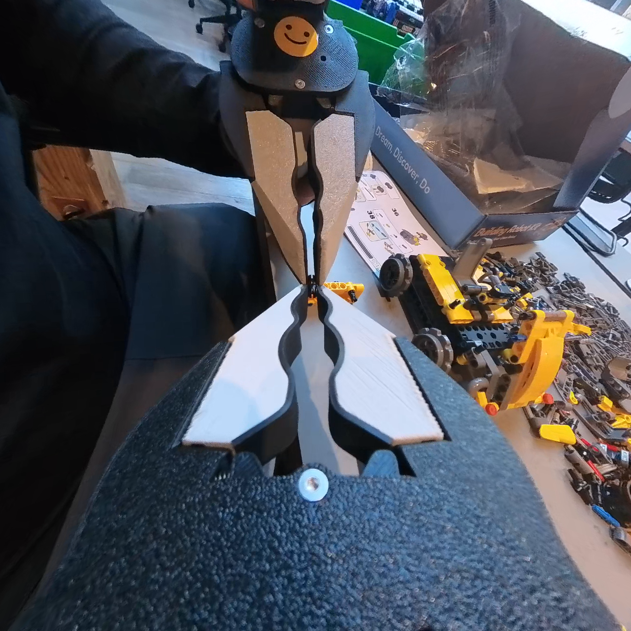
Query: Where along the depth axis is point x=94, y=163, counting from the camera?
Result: 73.2 cm
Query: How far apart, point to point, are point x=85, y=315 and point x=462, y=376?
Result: 29.9 cm
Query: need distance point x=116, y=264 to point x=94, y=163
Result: 69.8 cm
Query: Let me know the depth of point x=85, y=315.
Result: 18.6 cm
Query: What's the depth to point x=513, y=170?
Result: 34.6 cm
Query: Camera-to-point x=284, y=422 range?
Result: 6.9 cm
